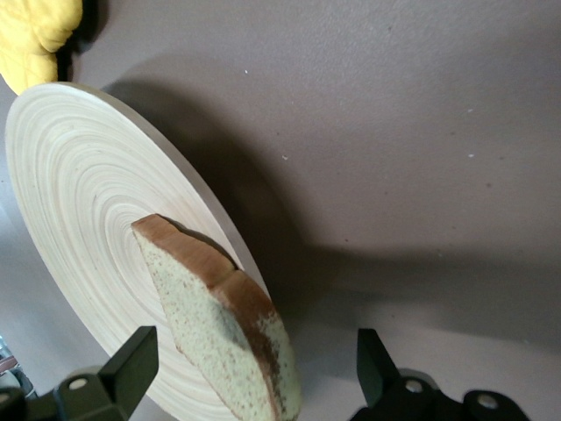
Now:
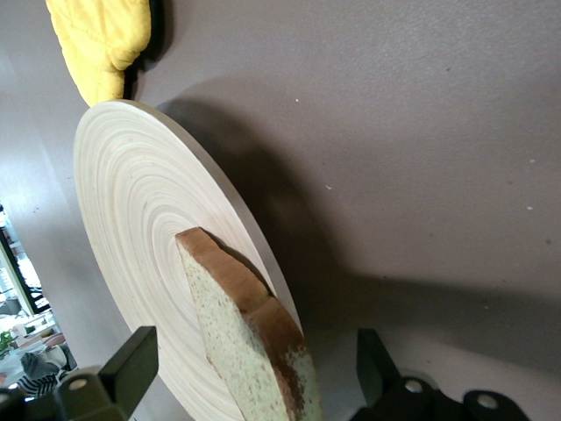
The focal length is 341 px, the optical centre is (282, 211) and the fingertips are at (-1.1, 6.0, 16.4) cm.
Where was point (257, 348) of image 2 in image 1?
[228, 321]
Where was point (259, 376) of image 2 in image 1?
[233, 350]
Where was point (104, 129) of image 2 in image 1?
[40, 117]
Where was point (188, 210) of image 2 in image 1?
[143, 197]
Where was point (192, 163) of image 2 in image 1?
[143, 144]
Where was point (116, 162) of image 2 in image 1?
[57, 154]
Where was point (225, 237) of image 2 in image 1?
[185, 219]
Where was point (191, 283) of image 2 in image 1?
[153, 272]
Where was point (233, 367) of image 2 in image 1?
[205, 348]
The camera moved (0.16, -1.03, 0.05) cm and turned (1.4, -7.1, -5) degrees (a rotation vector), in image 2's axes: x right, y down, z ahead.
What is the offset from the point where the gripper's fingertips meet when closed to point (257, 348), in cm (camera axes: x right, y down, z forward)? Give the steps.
Match in image 1: (228, 321)
Lens distortion: small
Corrected for the turn = (228, 321) rotated by (-1.4, 7.1, 5) degrees = (261, 325)
Shift in y = 325 - 348 = -23 px
Pixels from centre = 325 - 211 = 114 px
Depth = (focal length * move down - pixels from centre * move ahead) / shift = (341 * (-1.03) - 114 * 0.05) / (-23) = (-351.23 - 5.7) / (-23) = -356.93 / (-23) = 15.5 cm
Right of the camera = (x - centre x) * depth / focal length = (257 - 282) * 15.5 / 341 = -1.1 cm
Down from the camera = (y - centre y) * depth / focal length = (348 - 211) * 15.5 / 341 = 6.2 cm
From the fingertips = (right, down, depth) - fingertips = (-1.1, 6.2, 15.5) - (-1.1, 6.0, 16.4) = (0.0, 0.2, -0.9) cm
Would the fingertips close on that exact spot? yes
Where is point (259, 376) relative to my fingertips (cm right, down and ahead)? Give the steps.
Match in image 1: (233, 350)
Lens distortion: small
Corrected for the turn = (233, 350) rotated by (-1.4, 7.1, 5) degrees = (263, 355)
Shift in y = 355 - 376 = -21 px
Pixels from centre = 355 - 211 = 144 px
Depth = (focal length * move down - pixels from centre * move ahead) / shift = (341 * (-1.03) - 144 * 0.05) / (-21) = (-351.23 - 7.2) / (-21) = -358.43 / (-21) = 17.1 cm
Right of the camera = (x - centre x) * depth / focal length = (259 - 282) * 17.1 / 341 = -1.2 cm
Down from the camera = (y - centre y) * depth / focal length = (376 - 211) * 17.1 / 341 = 8.3 cm
From the fingertips = (right, down, depth) - fingertips = (-1.2, 8.3, 17.1) - (-1.1, 6.0, 16.4) = (-0.1, 2.3, 0.7) cm
Would the fingertips close on that exact spot? no
